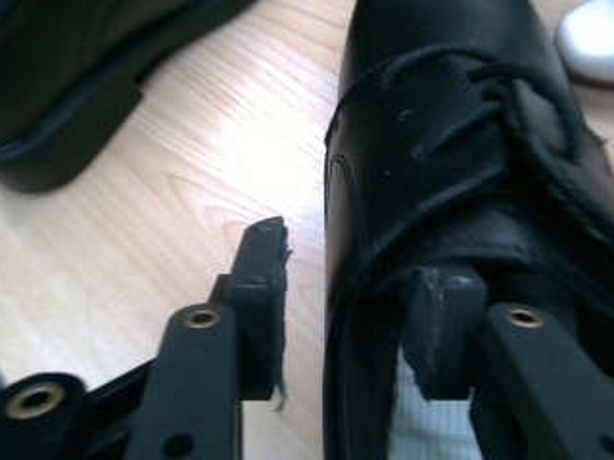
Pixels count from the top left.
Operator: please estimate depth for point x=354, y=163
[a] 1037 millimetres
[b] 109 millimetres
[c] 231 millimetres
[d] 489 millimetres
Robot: [b]
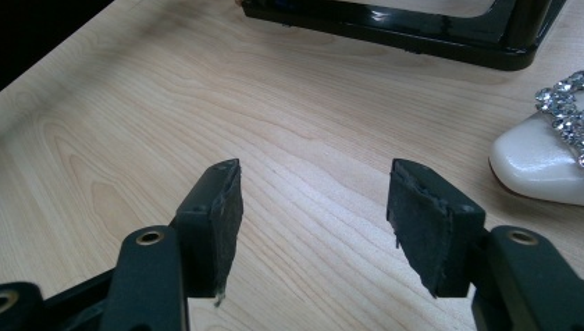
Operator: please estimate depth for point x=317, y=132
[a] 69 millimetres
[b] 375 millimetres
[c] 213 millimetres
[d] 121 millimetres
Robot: [c]
